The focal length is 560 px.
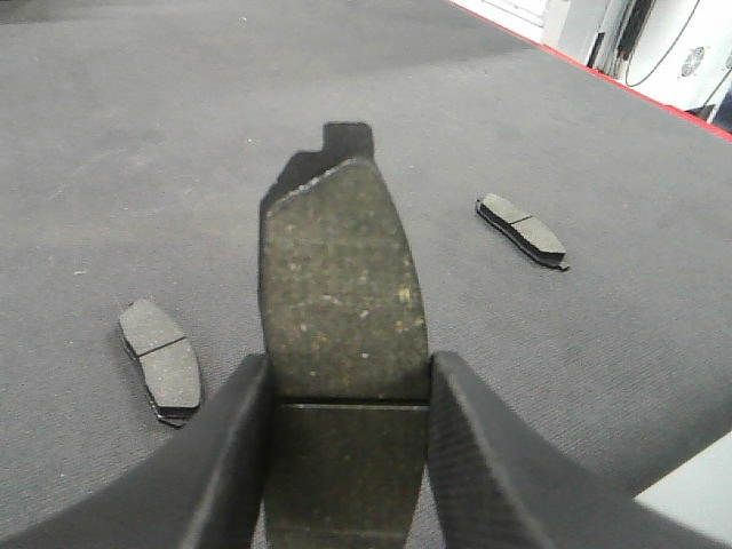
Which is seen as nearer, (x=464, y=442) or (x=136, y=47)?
(x=464, y=442)

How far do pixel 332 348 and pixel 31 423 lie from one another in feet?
0.966

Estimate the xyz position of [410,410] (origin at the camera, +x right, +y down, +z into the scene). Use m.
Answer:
(0.012, 0.034, 0.119)

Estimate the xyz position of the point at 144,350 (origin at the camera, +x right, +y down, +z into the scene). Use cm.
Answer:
(-13.4, 6.5, 36.8)

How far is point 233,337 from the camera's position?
0.401m

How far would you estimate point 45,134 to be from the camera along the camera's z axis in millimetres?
583

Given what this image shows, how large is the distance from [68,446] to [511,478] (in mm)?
321

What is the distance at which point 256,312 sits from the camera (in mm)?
422

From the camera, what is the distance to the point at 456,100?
0.779 meters

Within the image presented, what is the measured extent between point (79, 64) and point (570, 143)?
627 millimetres

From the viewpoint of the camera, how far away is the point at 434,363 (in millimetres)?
118

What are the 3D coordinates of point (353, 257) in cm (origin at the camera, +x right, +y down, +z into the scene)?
(0.0, 0.2, 11.6)

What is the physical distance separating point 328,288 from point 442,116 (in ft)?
2.142

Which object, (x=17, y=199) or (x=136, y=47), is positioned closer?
(x=17, y=199)

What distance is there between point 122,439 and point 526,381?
0.881ft

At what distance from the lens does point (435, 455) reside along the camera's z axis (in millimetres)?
112

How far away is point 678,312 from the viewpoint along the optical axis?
0.483 m

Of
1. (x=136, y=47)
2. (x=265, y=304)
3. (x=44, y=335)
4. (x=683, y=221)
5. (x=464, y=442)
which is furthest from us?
(x=136, y=47)

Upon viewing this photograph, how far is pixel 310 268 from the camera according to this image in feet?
0.381

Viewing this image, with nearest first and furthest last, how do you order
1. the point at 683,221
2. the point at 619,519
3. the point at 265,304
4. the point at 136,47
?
the point at 619,519, the point at 265,304, the point at 683,221, the point at 136,47

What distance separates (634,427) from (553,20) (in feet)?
2.755

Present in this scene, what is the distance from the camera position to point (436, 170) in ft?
2.029
